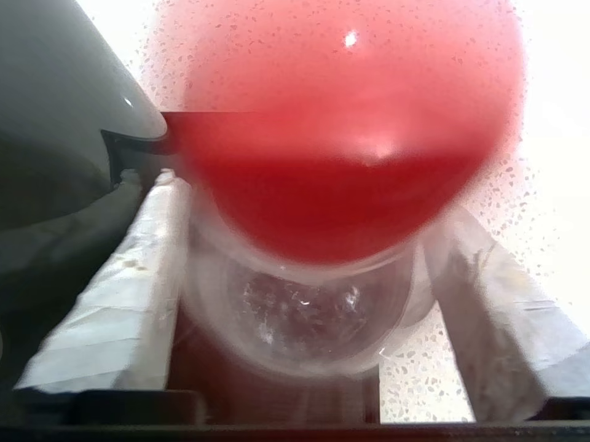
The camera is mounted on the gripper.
The estimated depth of the spot at 310,359 from the camera is 190 mm.
Going straight from the spot at 439,377 to the spot at 588,225 covers 126 mm.
The camera sees the spot at 439,377 at a depth of 222 mm.
Looking through the camera, the spot at 515,34 is about 270 mm away.
The spot at 570,177 appears at a camera distance of 248 mm.
The range from the camera to the spot at 588,225 is 241 mm.
